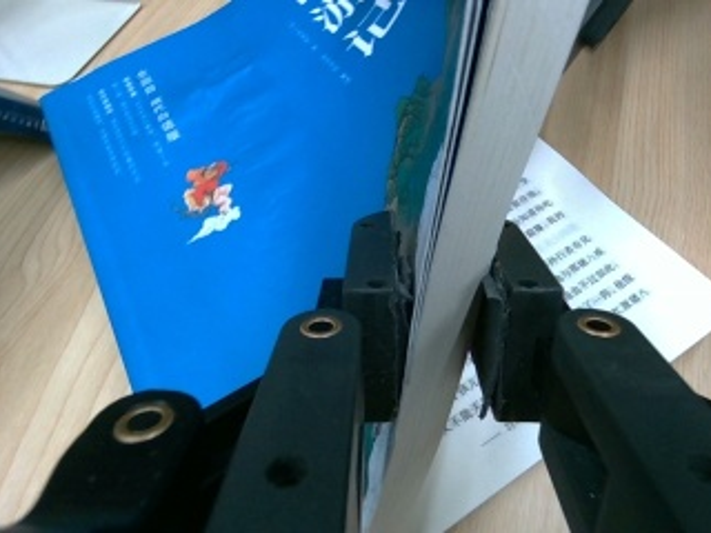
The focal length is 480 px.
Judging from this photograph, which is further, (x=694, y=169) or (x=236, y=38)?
(x=236, y=38)

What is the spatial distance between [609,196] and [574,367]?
0.16 meters

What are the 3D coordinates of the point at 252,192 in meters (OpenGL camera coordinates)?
(-0.038, 0.028, -0.183)

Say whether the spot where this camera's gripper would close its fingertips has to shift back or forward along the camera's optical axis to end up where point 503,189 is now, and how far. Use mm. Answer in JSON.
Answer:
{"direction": "back", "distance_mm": 34}

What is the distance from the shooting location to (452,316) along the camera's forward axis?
0.284ft

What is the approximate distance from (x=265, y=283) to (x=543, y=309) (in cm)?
10.8

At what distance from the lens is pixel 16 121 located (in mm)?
233

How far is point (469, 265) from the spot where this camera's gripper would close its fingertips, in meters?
0.03

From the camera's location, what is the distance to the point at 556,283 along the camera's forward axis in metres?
0.08

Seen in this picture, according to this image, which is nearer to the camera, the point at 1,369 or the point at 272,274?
the point at 272,274

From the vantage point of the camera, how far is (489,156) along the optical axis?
0.07 metres

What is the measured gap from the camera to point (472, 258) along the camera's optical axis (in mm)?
82

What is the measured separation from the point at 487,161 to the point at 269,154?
5.14 inches

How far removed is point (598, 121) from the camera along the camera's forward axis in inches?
8.56

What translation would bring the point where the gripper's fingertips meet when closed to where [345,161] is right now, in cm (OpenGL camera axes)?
(-2.3, 4.2, -7.1)

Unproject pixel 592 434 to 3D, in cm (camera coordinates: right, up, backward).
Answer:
(3.0, -2.1, -5.9)

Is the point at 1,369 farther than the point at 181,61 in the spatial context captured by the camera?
No

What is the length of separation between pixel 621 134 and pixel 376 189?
12.4cm

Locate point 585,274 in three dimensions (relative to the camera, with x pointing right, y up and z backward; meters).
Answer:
(0.087, -0.003, -0.176)

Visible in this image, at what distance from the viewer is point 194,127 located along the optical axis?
203 mm

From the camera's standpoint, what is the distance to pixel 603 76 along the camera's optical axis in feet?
0.77

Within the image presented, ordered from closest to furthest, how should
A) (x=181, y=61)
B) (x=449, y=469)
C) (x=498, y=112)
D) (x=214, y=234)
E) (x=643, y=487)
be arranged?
(x=643, y=487)
(x=498, y=112)
(x=449, y=469)
(x=214, y=234)
(x=181, y=61)

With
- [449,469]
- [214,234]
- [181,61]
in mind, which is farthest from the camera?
[181,61]

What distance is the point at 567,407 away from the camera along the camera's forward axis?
0.232 ft

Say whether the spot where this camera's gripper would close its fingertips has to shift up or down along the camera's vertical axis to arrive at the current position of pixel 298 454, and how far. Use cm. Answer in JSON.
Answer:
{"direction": "down", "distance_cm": 1.8}

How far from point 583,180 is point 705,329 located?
0.08 m

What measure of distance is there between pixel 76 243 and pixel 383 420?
0.621 feet
